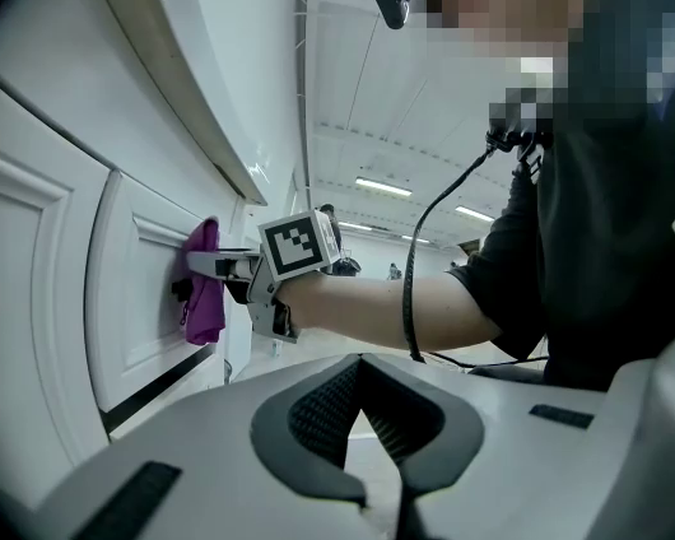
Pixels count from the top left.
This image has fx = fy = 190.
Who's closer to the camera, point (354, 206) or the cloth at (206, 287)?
The cloth at (206, 287).

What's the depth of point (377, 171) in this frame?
About 3.64 m.

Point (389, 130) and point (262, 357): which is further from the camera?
Point (389, 130).

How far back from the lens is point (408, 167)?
About 3.26 m.

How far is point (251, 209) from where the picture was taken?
About 1.07 m.

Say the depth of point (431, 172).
About 3.23 m.

